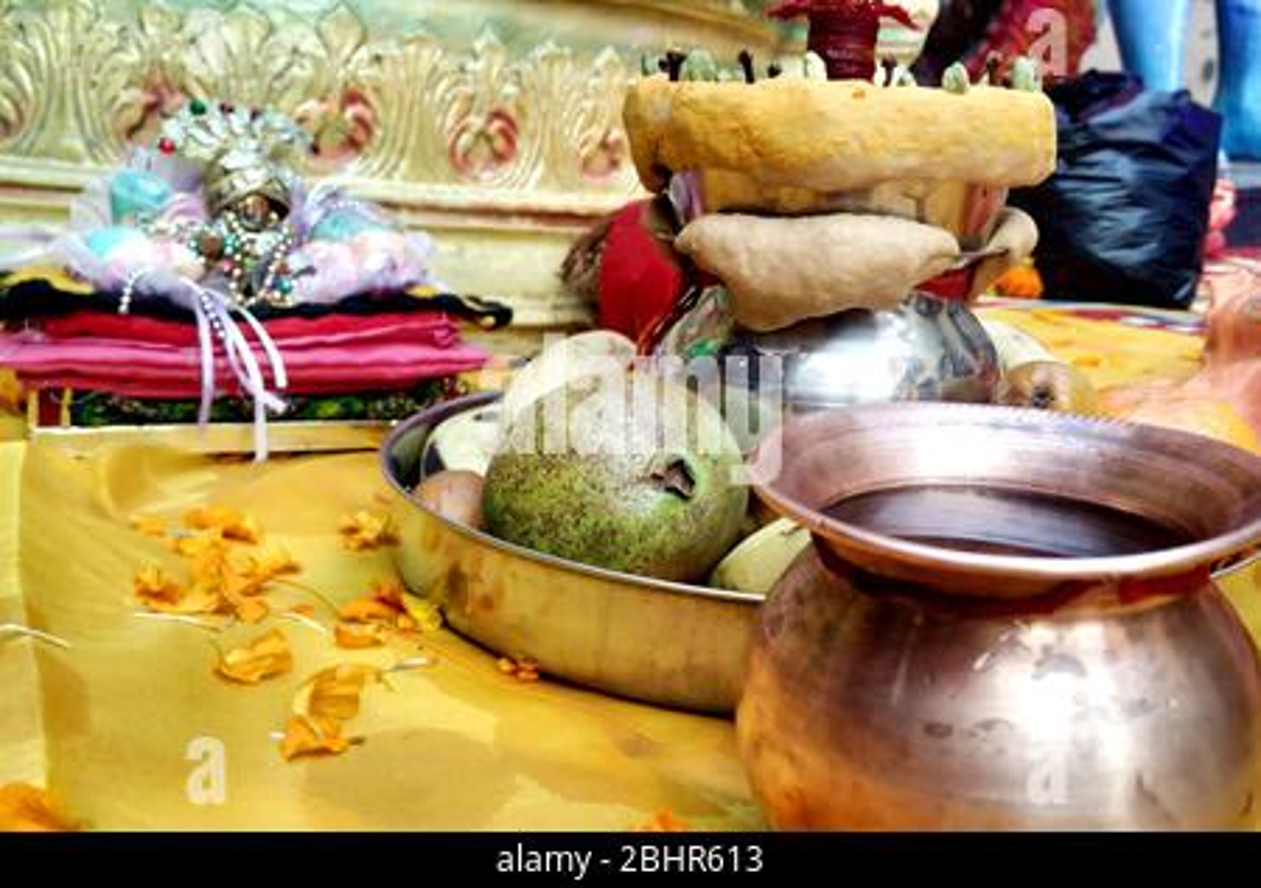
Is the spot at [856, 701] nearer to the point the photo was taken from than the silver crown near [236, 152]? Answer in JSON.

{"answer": true}

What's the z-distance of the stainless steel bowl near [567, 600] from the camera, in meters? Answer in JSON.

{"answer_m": 0.632}

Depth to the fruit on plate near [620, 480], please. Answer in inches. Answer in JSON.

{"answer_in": 25.5}

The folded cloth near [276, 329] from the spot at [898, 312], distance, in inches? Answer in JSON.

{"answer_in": 14.0}

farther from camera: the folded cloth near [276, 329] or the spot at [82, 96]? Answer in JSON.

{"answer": "spot at [82, 96]"}

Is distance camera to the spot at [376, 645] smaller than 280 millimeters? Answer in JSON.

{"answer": false}

